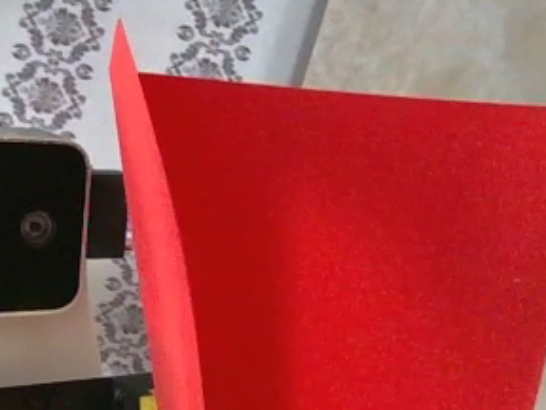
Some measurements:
Measured point to point, the spot at pixel x=364, y=223 and the red paper seen at x=370, y=325 are 14mm apart.
The camera depth at the red paper seen at x=370, y=325 is 100mm.
The image puts the spot at pixel x=387, y=48 at a depth of 537mm.
The spot at pixel x=364, y=223 lies at roughly 100mm from the camera.
